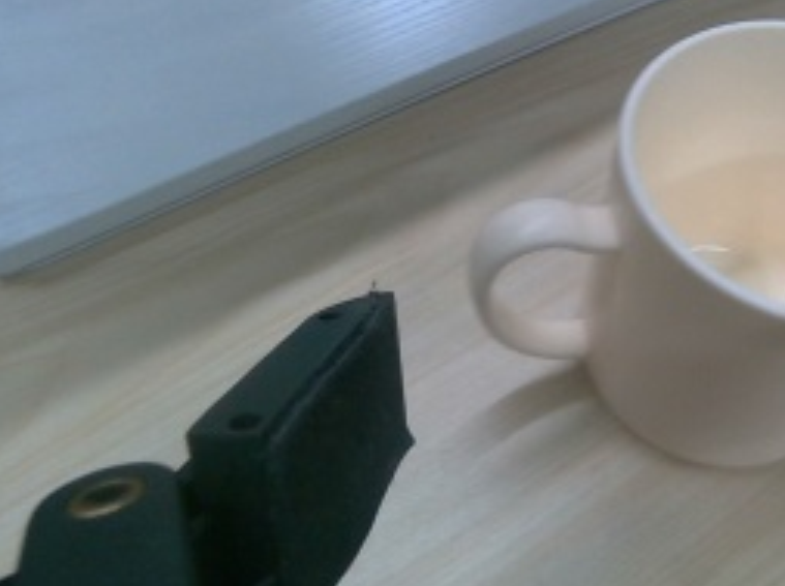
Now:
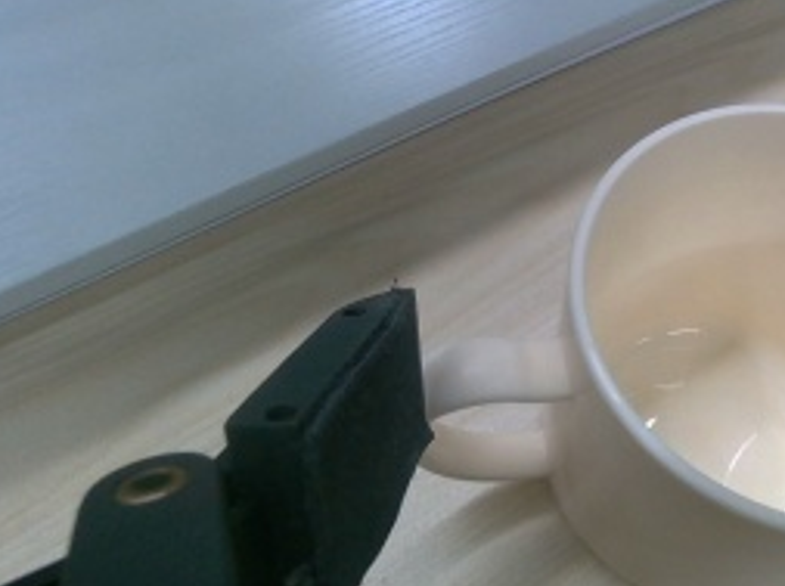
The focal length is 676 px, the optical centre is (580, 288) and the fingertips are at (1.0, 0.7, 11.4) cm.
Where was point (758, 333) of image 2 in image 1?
[773, 242]
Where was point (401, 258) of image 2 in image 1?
[448, 189]
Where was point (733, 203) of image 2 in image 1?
[748, 117]
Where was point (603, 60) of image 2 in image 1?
[620, 23]
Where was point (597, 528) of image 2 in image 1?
[633, 404]
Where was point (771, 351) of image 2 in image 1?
out of view
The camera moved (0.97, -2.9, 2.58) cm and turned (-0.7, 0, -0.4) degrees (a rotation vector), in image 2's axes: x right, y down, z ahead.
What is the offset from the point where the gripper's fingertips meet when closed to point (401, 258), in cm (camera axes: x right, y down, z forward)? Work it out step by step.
Match in image 1: (448, 189)
Lens distortion: small
Corrected for the turn = (448, 189) rotated by (0.7, 0, 0.4) degrees = (448, 180)
Disparity in y = 180 - 258 = -78 px
Pixels from centre = 180 - 288 = -108 px
Depth = (focal length * move down - pixels from centre * move ahead) / disparity = (676 * (-2.9) - (-108) * 2.58) / (-78) = (-1960.4 - (-278.64)) / (-78) = -1681.76 / (-78) = 21.6 cm
Right of the camera = (x - centre x) * depth / focal length = (401 - 580) * 21.6 / 676 = -5.7 cm
Down from the camera = (y - centre y) * depth / focal length = (258 - 288) * 21.6 / 676 = -1.0 cm
From the fingertips = (right, down, depth) - fingertips = (-5.7, -1.0, 21.6) - (1.0, 0.7, 11.4) = (-6.7, -1.7, 10.2) cm
If I closed now, would that point be between the fingertips? no
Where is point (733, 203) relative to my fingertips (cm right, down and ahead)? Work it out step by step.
Match in image 1: (748, 117)
Lens distortion: small
Corrected for the turn = (748, 117) rotated by (0.7, 0, 0.4) degrees = (750, 109)
Disparity in y = 109 - 203 = -94 px
Pixels from centre = 109 - 288 = -179 px
Depth = (focal length * move down - pixels from centre * move ahead) / disparity = (676 * (-2.9) - (-179) * 2.58) / (-94) = (-1960.4 - (-461.82)) / (-94) = -1498.58 / (-94) = 15.9 cm
Right of the camera = (x - centre x) * depth / focal length = (733 - 580) * 15.9 / 676 = 3.6 cm
Down from the camera = (y - centre y) * depth / focal length = (203 - 288) * 15.9 / 676 = -2.0 cm
From the fingertips = (right, down, depth) - fingertips = (3.6, -2.0, 15.9) - (1.0, 0.7, 11.4) = (2.6, -2.7, 4.5) cm
If I closed now, would that point be between the fingertips? no
